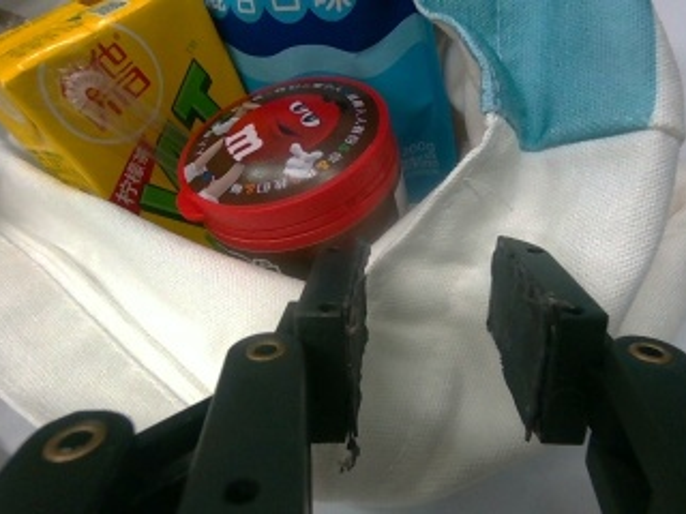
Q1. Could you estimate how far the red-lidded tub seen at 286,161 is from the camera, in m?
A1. Approximately 0.127m.

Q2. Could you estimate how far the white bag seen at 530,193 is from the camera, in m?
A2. Approximately 0.111m.

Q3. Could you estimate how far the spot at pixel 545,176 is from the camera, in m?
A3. Approximately 0.109m.

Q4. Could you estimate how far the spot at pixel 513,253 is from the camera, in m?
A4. Approximately 0.090m.

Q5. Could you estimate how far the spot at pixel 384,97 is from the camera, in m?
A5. Approximately 0.159m.

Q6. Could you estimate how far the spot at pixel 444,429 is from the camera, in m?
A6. Approximately 0.106m.

